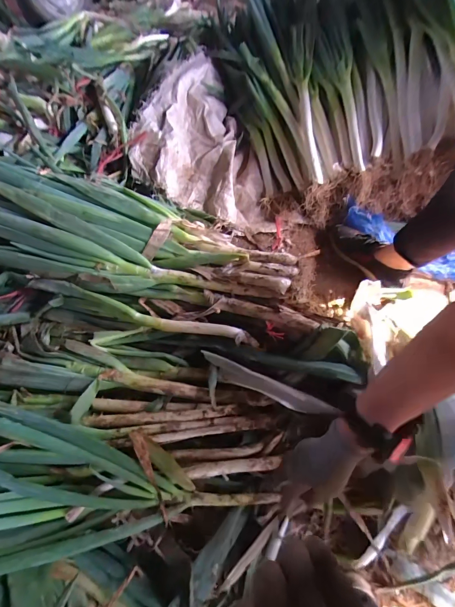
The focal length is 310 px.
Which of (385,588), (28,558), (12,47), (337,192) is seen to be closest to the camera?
(28,558)

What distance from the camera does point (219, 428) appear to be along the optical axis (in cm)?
56.9

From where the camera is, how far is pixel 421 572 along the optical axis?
497 mm

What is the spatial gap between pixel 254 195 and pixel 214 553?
0.85m

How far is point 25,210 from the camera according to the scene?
2.274 ft

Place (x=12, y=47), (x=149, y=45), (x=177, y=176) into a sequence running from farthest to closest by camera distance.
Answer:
(x=149, y=45) → (x=12, y=47) → (x=177, y=176)

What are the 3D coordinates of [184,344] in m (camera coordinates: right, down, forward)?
(-0.092, 0.088, 0.667)

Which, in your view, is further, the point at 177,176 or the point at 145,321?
the point at 177,176

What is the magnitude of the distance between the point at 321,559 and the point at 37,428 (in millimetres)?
471

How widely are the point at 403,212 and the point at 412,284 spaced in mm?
213

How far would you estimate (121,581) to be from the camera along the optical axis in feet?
1.51

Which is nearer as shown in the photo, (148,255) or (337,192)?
(148,255)

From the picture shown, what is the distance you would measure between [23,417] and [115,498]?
194 mm

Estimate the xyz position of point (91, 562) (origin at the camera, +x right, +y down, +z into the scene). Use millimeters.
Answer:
(-206, 391, 467)

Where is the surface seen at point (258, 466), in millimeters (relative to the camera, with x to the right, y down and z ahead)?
(55, 289, 546)

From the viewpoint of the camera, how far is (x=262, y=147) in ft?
3.40

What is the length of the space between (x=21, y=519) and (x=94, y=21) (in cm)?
209.4

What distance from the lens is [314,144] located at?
0.85 m

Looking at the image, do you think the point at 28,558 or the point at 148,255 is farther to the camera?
the point at 148,255

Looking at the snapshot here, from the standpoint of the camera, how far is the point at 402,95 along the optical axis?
856mm

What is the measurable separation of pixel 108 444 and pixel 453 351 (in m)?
0.51

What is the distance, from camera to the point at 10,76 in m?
1.05

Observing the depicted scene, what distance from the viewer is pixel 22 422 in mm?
486
